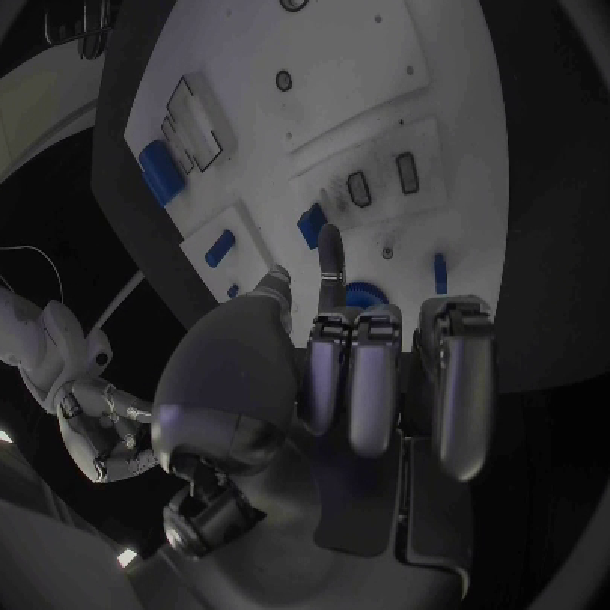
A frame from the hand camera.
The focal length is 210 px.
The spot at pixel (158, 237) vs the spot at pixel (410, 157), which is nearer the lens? Looking at the spot at pixel (158, 237) and the spot at pixel (410, 157), the camera sits closer to the spot at pixel (410, 157).
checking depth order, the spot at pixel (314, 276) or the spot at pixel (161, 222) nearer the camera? Comparing the spot at pixel (314, 276) and the spot at pixel (161, 222), the smaller distance from the camera belongs to the spot at pixel (314, 276).
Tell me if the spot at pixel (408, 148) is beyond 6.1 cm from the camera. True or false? true
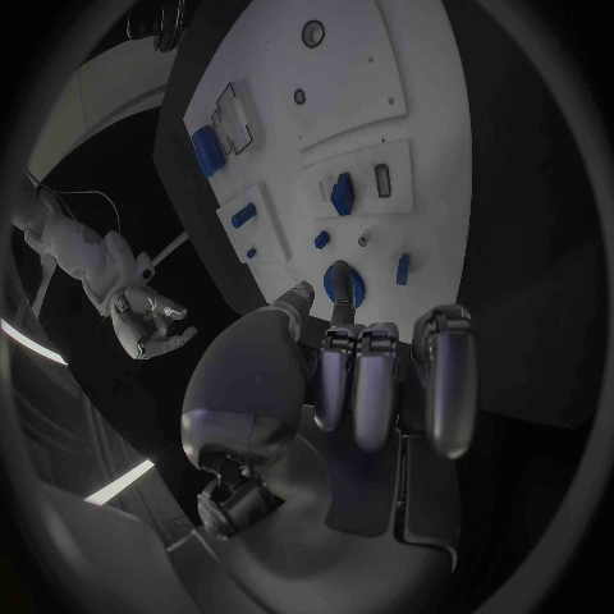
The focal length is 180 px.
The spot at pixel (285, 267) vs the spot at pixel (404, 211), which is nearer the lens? Looking at the spot at pixel (285, 267) and the spot at pixel (404, 211), the camera sits closer to the spot at pixel (404, 211).
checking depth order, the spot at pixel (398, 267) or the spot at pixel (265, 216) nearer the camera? Comparing the spot at pixel (398, 267) and the spot at pixel (265, 216), the smaller distance from the camera belongs to the spot at pixel (398, 267).
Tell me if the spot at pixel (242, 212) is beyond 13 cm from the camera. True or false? true
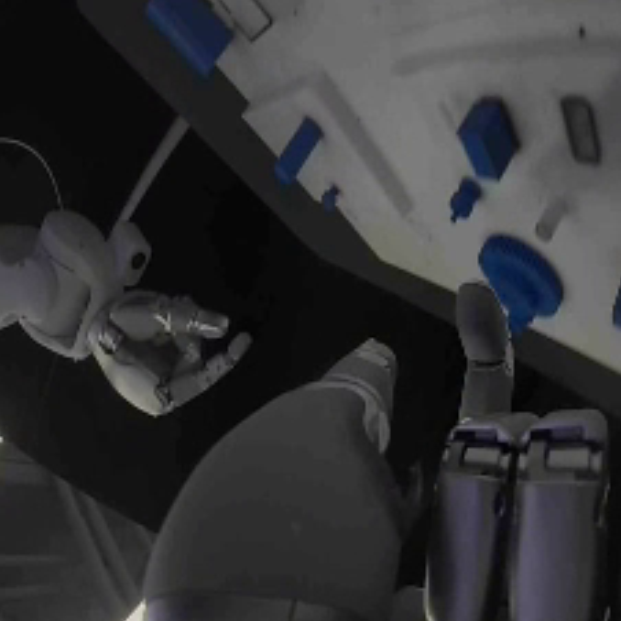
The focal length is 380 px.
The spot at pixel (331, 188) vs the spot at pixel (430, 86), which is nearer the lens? Looking at the spot at pixel (331, 188) and the spot at pixel (430, 86), the camera sits closer to the spot at pixel (430, 86).
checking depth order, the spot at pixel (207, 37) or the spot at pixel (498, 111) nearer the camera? Comparing the spot at pixel (207, 37) and the spot at pixel (498, 111), the smaller distance from the camera belongs to the spot at pixel (498, 111).
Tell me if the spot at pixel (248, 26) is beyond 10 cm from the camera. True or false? true
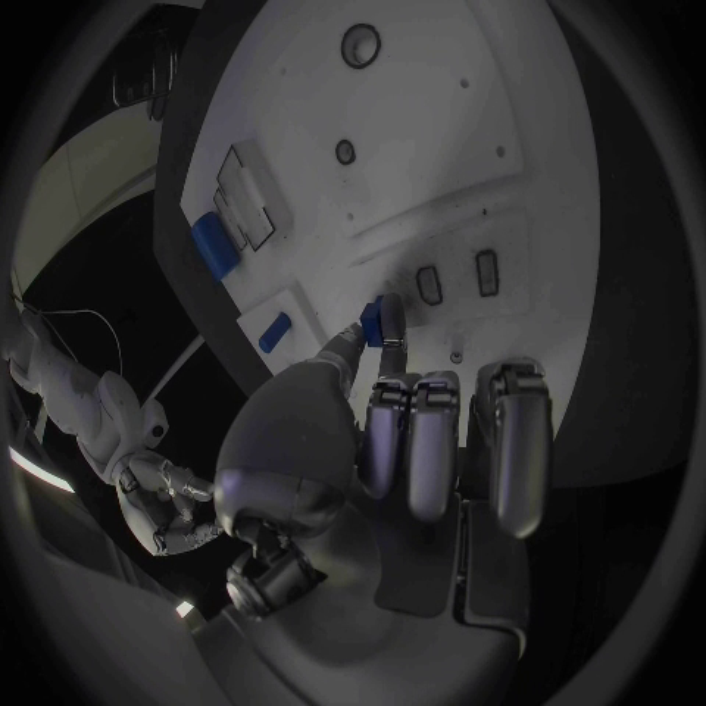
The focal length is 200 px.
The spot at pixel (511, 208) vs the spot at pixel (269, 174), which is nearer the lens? Looking at the spot at pixel (511, 208) and the spot at pixel (269, 174), the camera sits closer to the spot at pixel (511, 208).
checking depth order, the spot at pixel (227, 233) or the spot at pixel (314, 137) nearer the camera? Comparing the spot at pixel (227, 233) and the spot at pixel (314, 137), the smaller distance from the camera belongs to the spot at pixel (314, 137).
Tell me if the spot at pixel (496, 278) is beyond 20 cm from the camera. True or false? false
